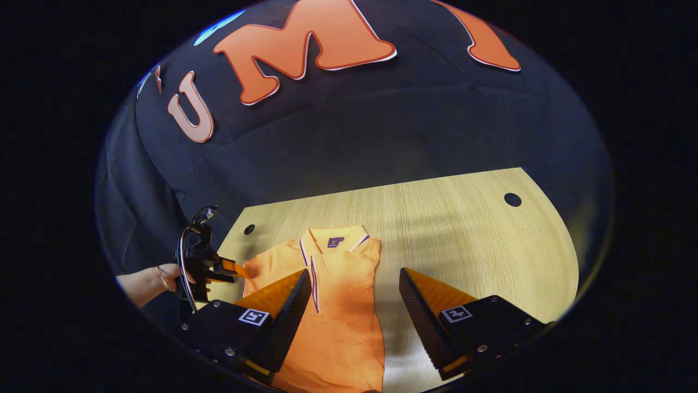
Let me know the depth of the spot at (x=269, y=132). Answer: 385 mm from the camera.
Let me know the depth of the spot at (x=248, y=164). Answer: 479 mm from the camera.
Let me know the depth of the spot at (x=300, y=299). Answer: 109 mm from the camera.
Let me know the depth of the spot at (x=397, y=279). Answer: 282 mm from the camera.
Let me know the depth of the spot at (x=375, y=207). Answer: 456 mm from the camera.
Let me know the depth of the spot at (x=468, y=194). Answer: 377 mm from the camera.
